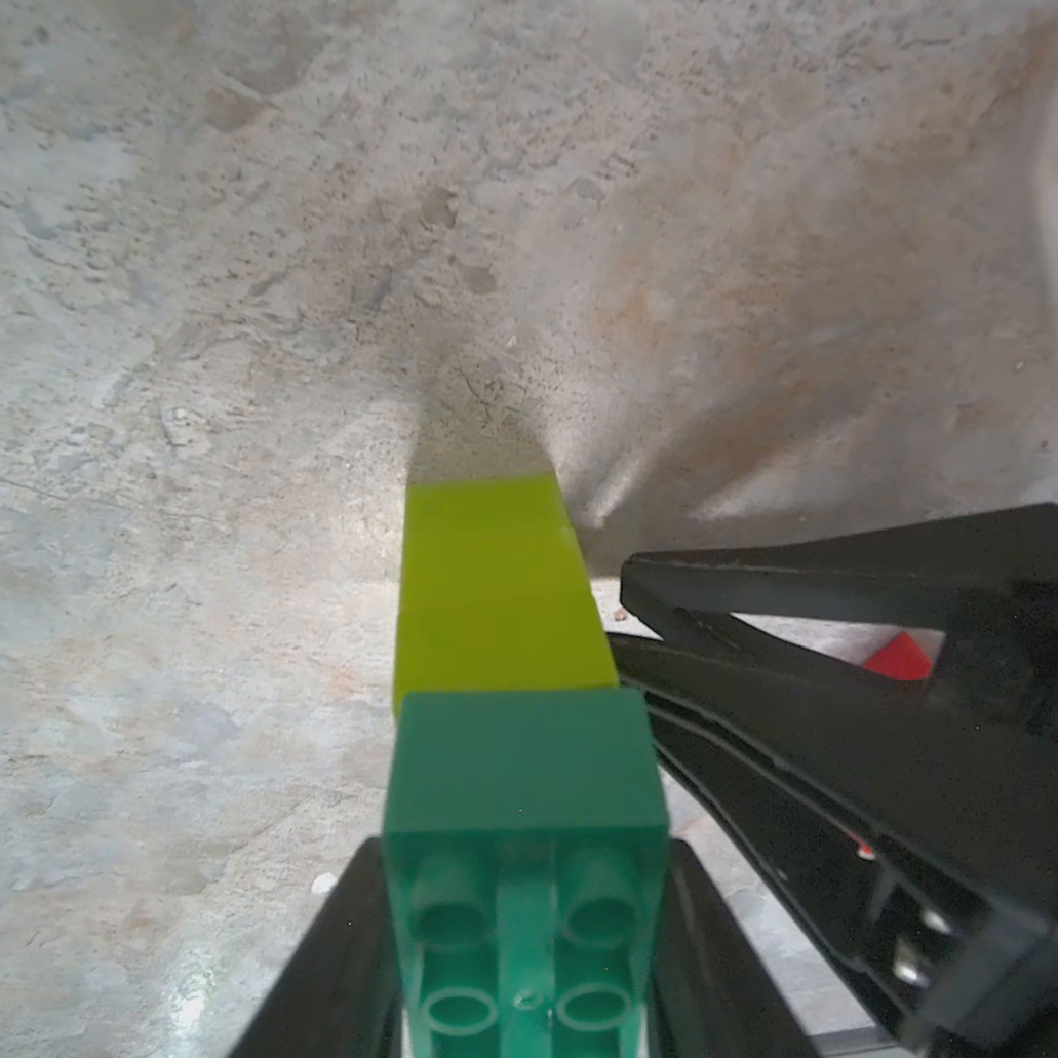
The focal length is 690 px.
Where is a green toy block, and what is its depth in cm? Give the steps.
Location: (522, 820)
Opposite edges: (386, 872), (664, 872)
Size in the image = 664 - 386 = 278 px
True size: about 2.8 cm
Distance = focal length * true size / size in the image = 690 * 2.8 / 278 = 6.9 cm
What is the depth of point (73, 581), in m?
0.14
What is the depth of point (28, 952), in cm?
18.9
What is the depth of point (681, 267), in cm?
11.9
